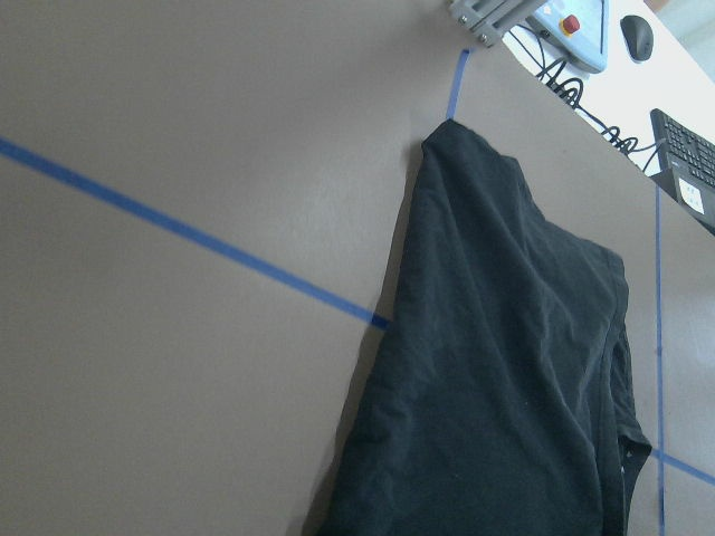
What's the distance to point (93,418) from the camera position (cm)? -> 29.0 cm
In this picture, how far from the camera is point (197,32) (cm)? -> 38.8 cm
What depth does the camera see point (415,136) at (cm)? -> 49.4 cm
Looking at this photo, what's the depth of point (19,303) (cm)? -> 28.3 cm
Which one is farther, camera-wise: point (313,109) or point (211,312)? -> point (313,109)
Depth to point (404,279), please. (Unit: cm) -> 42.7 cm
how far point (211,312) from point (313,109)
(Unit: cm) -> 19.5 cm
